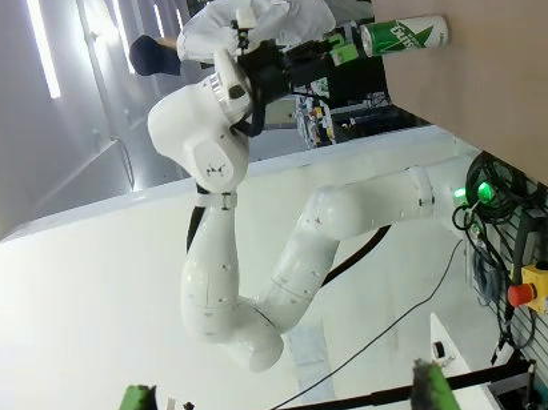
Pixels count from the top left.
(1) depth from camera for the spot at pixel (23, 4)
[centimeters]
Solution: 267.1 centimeters
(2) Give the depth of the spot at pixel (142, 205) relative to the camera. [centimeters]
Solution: 199.4 centimeters
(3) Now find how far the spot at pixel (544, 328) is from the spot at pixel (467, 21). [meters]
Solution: 0.615 meters
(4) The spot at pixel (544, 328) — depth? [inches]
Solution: 32.7 inches
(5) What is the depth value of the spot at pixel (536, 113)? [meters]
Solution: 0.500 meters
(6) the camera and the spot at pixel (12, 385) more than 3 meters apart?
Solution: No
